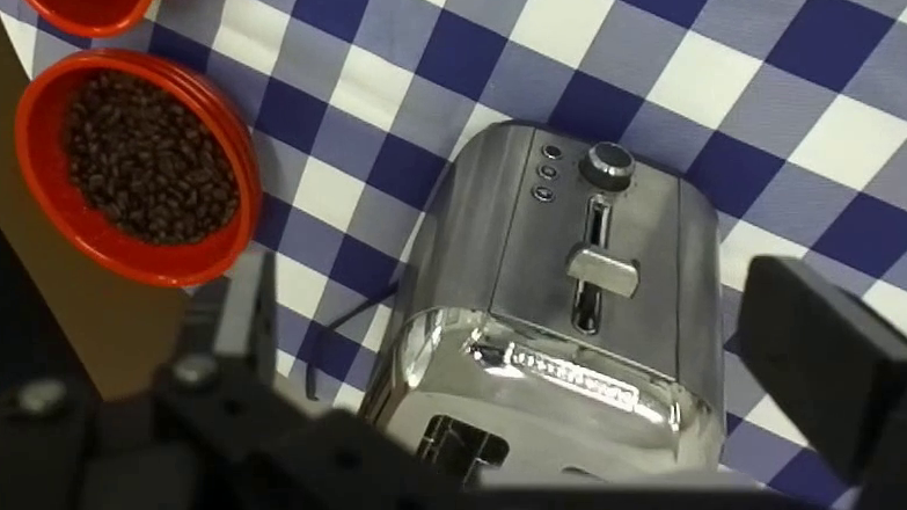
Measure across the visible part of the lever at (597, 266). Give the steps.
Real size: about 3.0 cm
Opposite edges: (572, 257), (639, 283)
Size in pixels = sqrt((639 - 572)^2 + (283 - 257)^2) = 72 px
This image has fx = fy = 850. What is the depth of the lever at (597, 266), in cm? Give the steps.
Distance from the camera = focal length * real size / size in pixels = 850 * 3.0 / 72 = 35.4 cm
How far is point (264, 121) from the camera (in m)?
0.55
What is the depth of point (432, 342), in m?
0.38
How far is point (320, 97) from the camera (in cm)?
52.5
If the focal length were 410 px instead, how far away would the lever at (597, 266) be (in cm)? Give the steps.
Distance from the camera = focal length * real size / size in pixels = 410 * 3.0 / 72 = 17.1 cm
